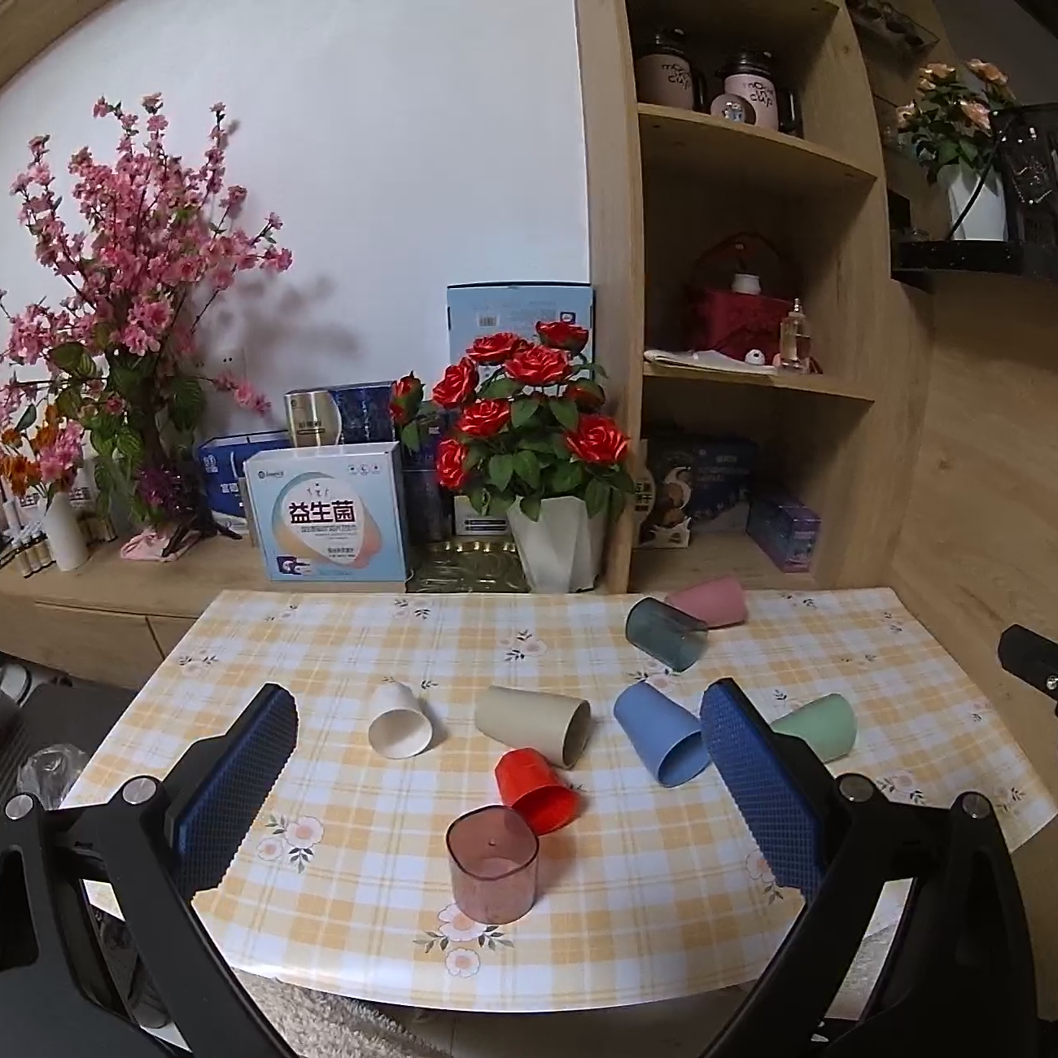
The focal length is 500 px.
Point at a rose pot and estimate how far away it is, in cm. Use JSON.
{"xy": [560, 548], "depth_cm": 76.4}
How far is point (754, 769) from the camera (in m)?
0.08
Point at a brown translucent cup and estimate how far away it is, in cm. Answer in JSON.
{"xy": [491, 846], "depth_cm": 34.5}
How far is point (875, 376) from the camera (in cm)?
60.2
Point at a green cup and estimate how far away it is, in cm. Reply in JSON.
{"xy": [826, 721], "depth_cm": 40.6}
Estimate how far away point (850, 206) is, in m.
0.54
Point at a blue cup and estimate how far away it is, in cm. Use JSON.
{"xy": [663, 732], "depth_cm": 42.8}
